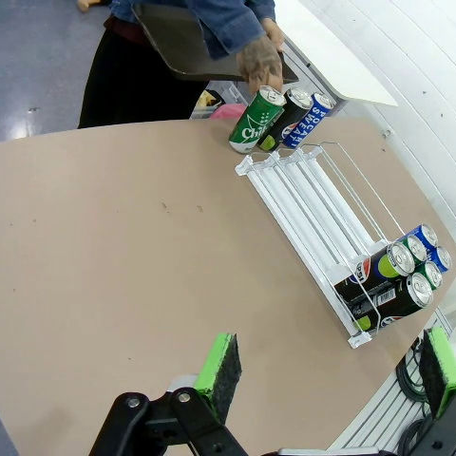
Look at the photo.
> In a horizontally flipped, selfie-style version of this photo, is the rack located at <332, 230> on the right or left?
Left
> Dragging the rack located at <332, 230> to the left in the image: toward the centre or away from the centre?
Toward the centre
